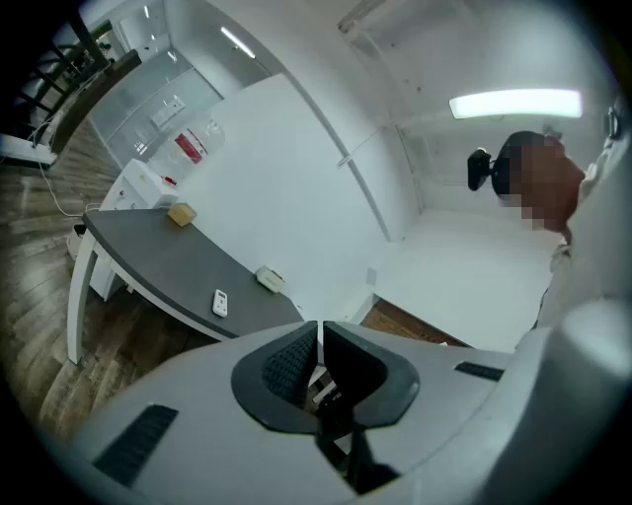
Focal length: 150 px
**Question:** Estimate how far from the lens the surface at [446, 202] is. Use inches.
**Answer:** Around 69.7in

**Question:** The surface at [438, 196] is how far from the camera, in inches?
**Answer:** Around 71.2in

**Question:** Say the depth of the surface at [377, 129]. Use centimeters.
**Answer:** Around 136.3cm

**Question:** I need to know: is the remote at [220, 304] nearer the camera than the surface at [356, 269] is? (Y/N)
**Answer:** Y

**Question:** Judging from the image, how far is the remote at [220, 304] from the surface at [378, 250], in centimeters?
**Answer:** Around 184.2cm

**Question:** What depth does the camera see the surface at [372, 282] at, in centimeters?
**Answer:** Around 184.4cm

